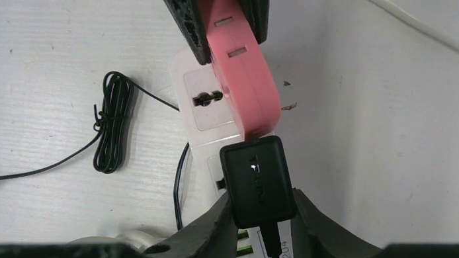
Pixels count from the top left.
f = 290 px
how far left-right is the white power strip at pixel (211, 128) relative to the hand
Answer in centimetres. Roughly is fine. Left by 3 cm
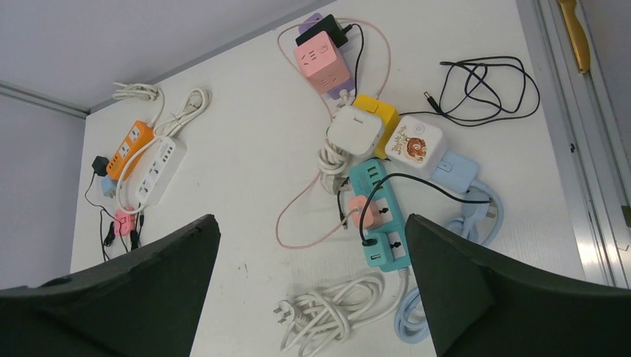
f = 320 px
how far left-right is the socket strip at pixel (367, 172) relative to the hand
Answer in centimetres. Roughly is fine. Right by 8 cm
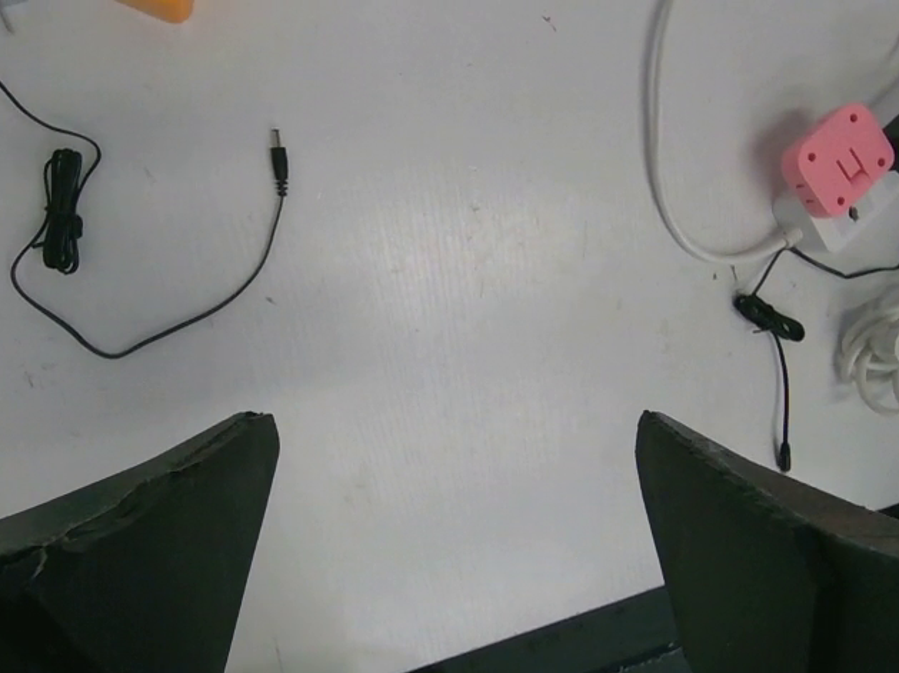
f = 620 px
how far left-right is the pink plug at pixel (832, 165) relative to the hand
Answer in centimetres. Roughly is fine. Right by 24 cm
